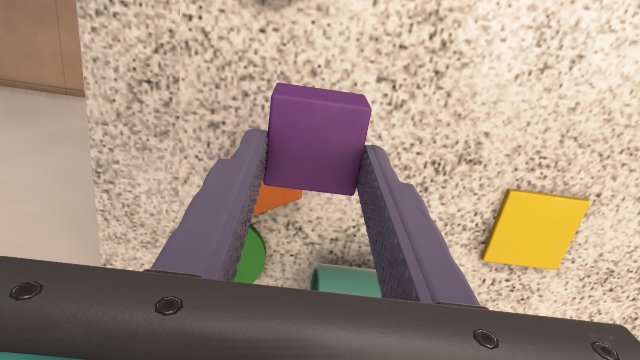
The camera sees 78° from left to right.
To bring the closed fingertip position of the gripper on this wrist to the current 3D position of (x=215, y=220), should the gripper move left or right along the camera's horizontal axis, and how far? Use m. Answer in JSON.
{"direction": "left", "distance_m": 0.027}

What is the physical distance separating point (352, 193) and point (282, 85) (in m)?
0.069

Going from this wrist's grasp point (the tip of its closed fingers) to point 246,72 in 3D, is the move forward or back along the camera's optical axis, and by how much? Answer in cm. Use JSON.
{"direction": "forward", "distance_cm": 11.3}

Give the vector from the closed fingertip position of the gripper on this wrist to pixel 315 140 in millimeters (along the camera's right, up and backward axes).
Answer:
(1, 9, 9)

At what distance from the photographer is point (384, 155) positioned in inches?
7.56

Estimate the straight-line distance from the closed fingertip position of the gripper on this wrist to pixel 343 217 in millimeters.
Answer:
180

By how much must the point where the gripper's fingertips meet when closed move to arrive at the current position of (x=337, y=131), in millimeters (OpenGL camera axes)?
(12, 13, 11)

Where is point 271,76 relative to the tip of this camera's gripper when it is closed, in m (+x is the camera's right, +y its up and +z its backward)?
(-0.036, 0.073, -0.115)

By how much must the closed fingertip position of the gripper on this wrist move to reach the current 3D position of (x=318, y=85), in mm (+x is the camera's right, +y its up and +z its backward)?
(2, 67, -118)

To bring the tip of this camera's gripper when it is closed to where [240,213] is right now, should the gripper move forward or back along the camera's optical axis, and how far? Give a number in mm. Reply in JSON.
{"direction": "back", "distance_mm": 83}

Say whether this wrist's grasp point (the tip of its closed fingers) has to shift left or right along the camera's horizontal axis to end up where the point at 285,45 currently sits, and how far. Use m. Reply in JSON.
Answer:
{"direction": "left", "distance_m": 0.024}

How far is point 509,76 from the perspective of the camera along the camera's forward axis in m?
0.326

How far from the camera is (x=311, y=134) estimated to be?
198mm

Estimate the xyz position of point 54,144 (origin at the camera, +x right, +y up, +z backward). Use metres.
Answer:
(-0.609, 0.081, -0.903)

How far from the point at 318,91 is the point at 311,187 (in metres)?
0.051

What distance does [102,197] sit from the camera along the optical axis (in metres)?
0.367

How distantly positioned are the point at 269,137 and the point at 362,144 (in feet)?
0.155

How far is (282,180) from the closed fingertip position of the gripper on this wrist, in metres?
0.020

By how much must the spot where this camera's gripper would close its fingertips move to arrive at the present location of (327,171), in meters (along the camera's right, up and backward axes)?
(0.007, -0.007, 0.002)

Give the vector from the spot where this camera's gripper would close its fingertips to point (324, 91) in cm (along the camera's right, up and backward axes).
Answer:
(0.6, 3.6, -0.2)
